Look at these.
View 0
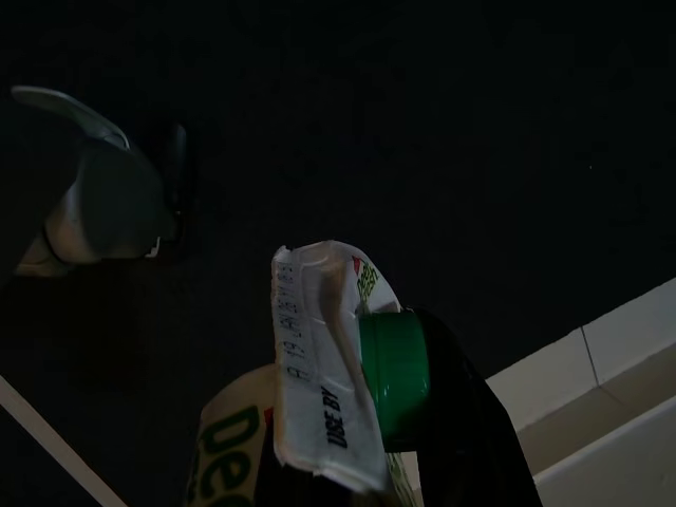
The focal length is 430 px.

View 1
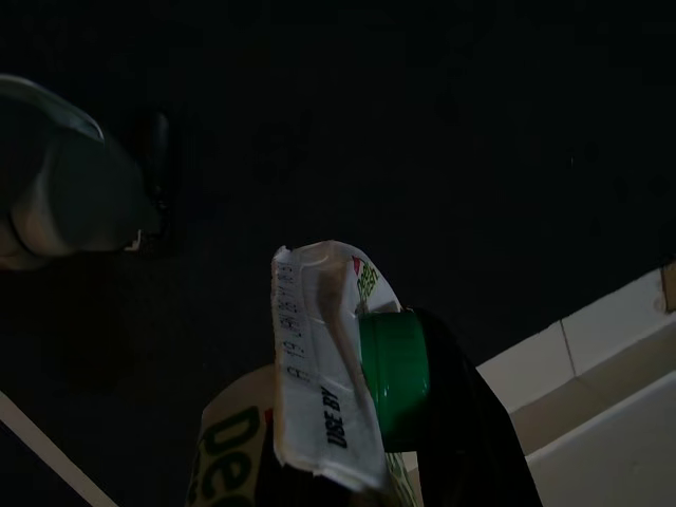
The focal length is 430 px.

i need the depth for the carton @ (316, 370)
Roughly 64 millimeters.
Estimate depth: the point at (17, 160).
It's 218 millimeters away.
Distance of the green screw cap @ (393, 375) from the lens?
Close to 70 millimeters.
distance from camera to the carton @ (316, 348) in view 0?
Approximately 66 millimeters.
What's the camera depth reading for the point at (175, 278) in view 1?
It's 613 millimeters away.
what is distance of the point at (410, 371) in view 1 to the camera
The depth is 70 millimeters.
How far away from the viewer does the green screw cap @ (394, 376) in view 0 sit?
It's about 69 millimeters away.
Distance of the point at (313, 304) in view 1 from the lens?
74 millimeters.
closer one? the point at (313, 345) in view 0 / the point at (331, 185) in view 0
The point at (313, 345) in view 0, it seems.
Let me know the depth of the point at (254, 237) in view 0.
Approximately 623 millimeters.
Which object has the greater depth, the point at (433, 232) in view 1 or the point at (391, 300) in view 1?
The point at (433, 232) in view 1.
